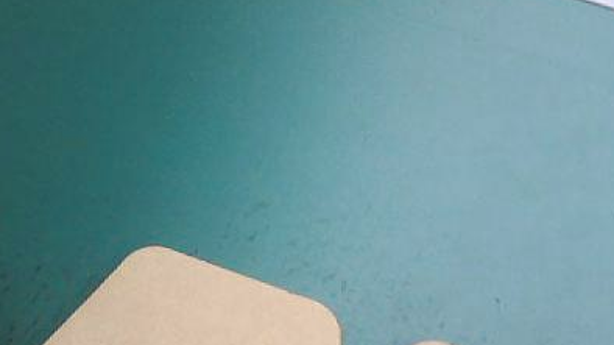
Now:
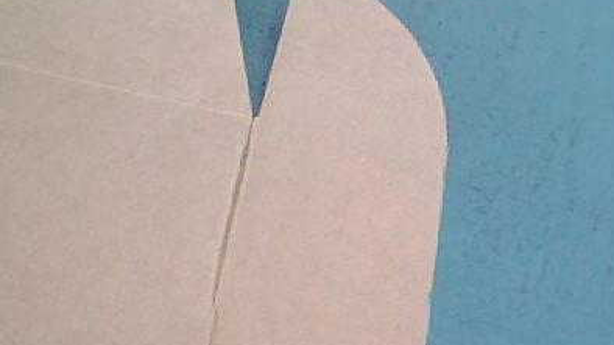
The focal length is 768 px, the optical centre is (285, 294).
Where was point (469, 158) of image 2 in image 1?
out of view
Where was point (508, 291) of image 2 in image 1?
out of view
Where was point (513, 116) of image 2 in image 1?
out of view
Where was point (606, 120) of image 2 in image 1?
out of view
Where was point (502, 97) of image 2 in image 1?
out of view
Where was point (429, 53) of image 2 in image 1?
out of view
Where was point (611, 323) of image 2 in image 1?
out of view
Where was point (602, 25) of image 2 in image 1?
out of view
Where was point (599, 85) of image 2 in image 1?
out of view
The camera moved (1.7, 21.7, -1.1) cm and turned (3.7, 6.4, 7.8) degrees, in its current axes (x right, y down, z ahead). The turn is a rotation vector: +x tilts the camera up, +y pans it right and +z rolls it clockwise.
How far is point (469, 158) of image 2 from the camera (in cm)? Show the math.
Same point in image 1: out of view, so can't triangulate
Depth ≈ 39.6 cm
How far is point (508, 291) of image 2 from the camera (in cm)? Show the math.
Same point in image 1: out of view, so can't triangulate
Depth ≈ 36.8 cm
